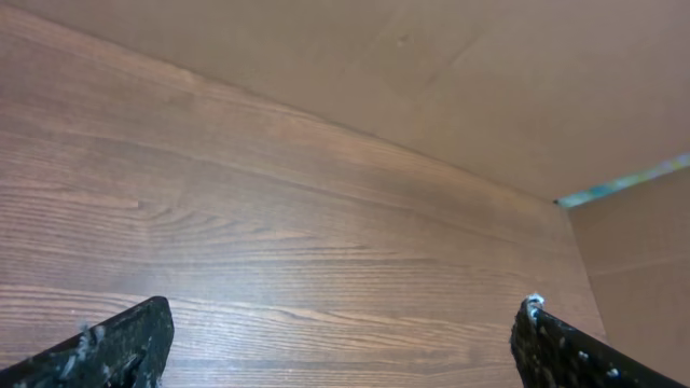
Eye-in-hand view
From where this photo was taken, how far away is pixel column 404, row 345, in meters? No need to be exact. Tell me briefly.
I'd estimate 0.60 m.

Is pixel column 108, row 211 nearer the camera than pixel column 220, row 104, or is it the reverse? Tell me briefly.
Pixel column 108, row 211.

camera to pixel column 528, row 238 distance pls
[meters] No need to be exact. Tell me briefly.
0.93 m, roughly.

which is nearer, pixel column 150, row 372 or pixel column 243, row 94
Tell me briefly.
Going with pixel column 150, row 372.

